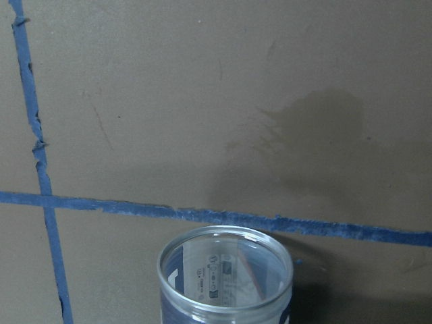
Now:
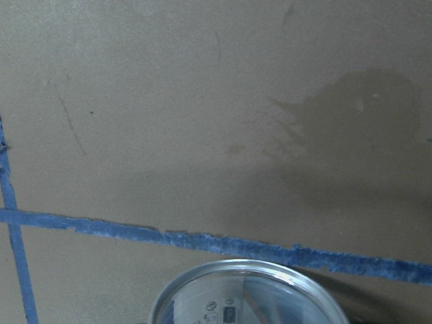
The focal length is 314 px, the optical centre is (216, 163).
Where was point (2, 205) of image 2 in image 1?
[39, 192]
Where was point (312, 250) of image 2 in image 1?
[288, 219]
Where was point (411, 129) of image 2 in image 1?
[356, 130]
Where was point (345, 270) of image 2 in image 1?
[313, 232]
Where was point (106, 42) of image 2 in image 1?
[132, 63]
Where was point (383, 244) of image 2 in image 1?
[339, 213]
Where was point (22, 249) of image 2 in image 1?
[55, 228]
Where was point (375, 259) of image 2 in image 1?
[333, 223]
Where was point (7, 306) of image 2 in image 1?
[39, 276]
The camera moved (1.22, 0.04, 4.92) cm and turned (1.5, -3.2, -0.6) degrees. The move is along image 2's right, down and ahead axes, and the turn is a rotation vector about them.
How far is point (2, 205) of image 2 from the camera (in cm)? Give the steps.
Same point in image 1: (39, 192)
Lens distortion: small
Without the rotation = (39, 192) rotated by (-1.5, 3.2, 0.6) degrees = (61, 198)
Disparity in x = 61 - 2 = 59 px
Pixels from centre = 61 - 216 = -155 px
Depth = (focal length · move right - pixels from centre · move ahead) / disparity = (314 · 1.22 - (-155) · 4.92) / 59 = (383.08 - (-762.6)) / 59 = 1145.68 / 59 = 19.4 cm
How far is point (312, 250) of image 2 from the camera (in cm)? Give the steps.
Same point in image 1: (288, 219)
Lens distortion: small
Without the rotation = (288, 219) rotated by (-1.5, 3.2, 0.6) degrees = (306, 229)
Disparity in y = 229 - 250 = -21 px
Pixels from centre = 229 - 163 = 66 px
Depth = (focal length · move down - pixels from centre · move ahead) / disparity = (314 · 0.04 - 66 · 4.92) / (-21) = (12.56 - 324.72) / (-21) = -312.16 / (-21) = 14.9 cm
